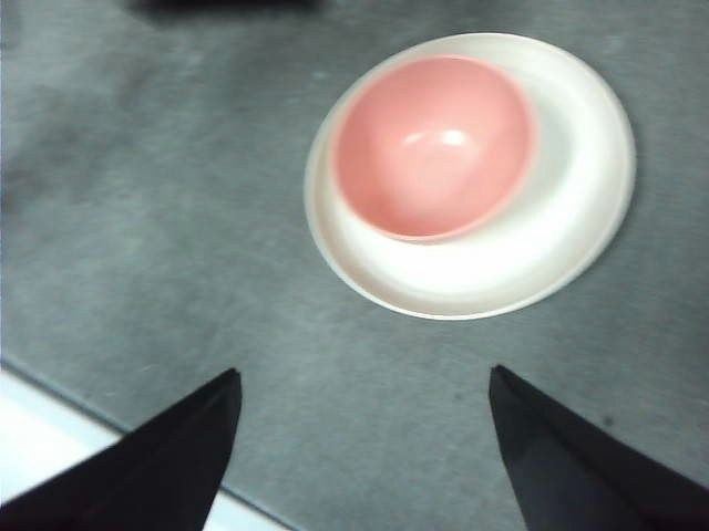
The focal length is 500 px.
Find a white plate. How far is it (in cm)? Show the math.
Pixel: (513, 260)
Endpoints: (306, 176), (633, 176)
Size in pixels = 633 - 306 = 327 px
Actual size ≈ 20.3 cm
Distance from the camera = focal length * actual size / size in pixels = 500 * 20.3 / 327 = 31.0 cm
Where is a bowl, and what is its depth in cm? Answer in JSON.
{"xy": [432, 146], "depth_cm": 35.2}
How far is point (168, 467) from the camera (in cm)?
8.7
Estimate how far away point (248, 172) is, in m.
0.389
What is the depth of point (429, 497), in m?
0.286
